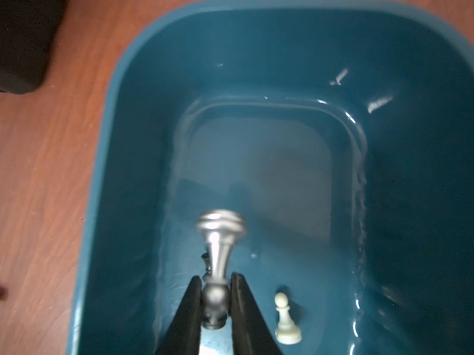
How far forward must the end effector still travel before its fingertips draw level with the white pawn in centimeters?

0.9 cm

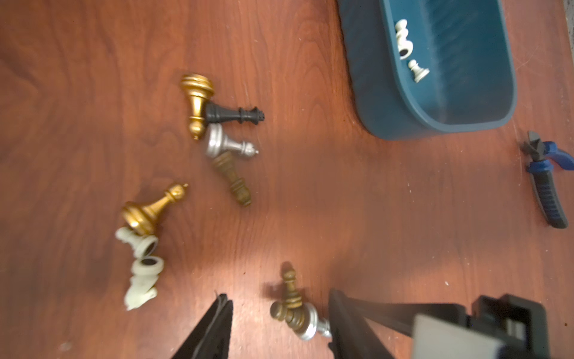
How far forward must the end effector still travel before its fingertips draw level with the gold pawn at (196,84)?
(A) 20.2 cm (B) 83.4 cm (C) 10.0 cm (D) 41.1 cm

C

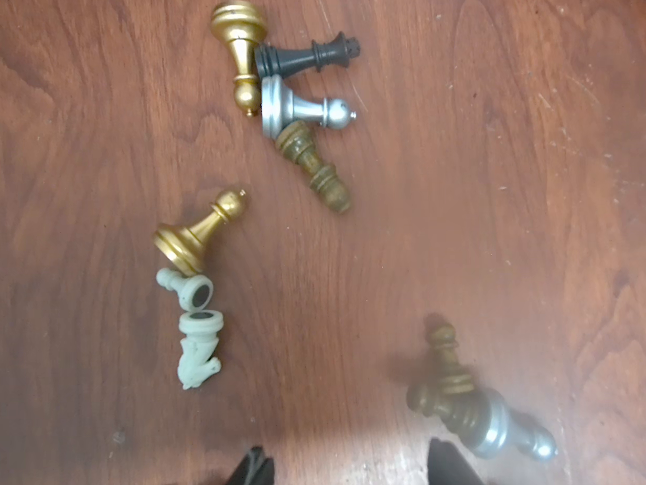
How far forward must the end effector still travel before its fingertips draw level with the gold pawn at (297,143)?
(A) 9.8 cm (B) 3.5 cm (C) 7.0 cm (D) 5.0 cm

A

